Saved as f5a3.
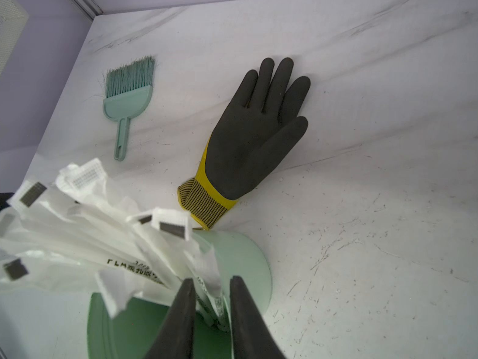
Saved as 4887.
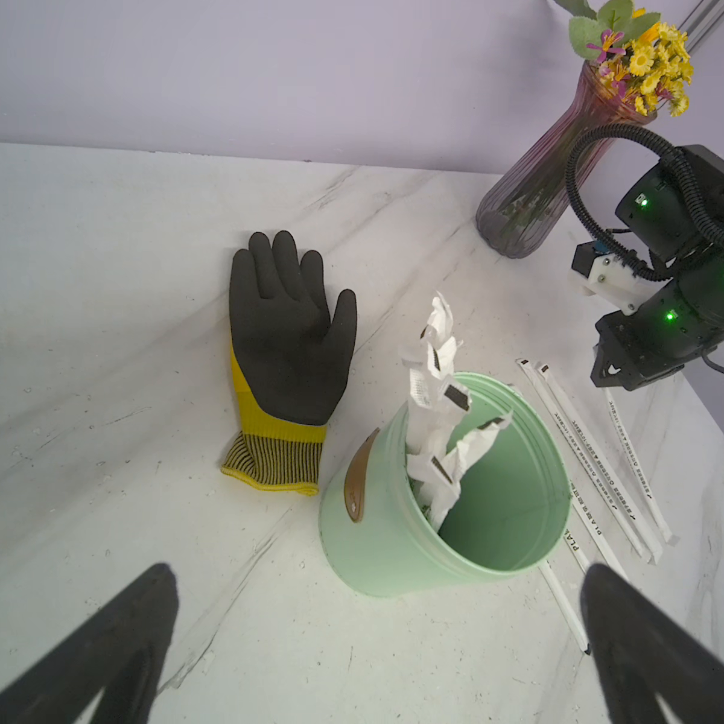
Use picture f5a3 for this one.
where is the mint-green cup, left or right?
Left
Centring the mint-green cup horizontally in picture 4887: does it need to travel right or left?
Left
